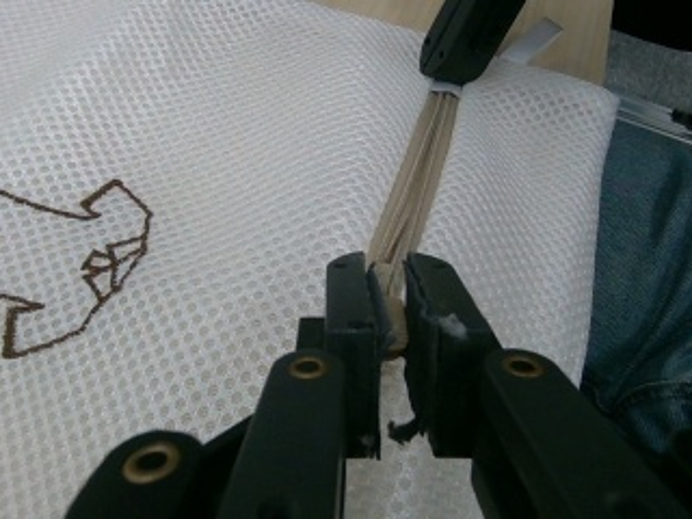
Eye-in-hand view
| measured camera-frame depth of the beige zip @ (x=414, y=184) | 172 millimeters |
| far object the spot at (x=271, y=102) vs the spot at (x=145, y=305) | the spot at (x=271, y=102) |
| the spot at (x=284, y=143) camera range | 182 millimeters |
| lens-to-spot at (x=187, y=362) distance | 137 millimeters |
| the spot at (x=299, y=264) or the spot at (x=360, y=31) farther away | the spot at (x=360, y=31) |
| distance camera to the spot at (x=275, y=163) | 177 millimeters |
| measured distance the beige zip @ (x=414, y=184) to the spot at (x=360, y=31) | 88 millimeters |
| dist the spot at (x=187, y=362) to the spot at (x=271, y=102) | 109 millimeters |
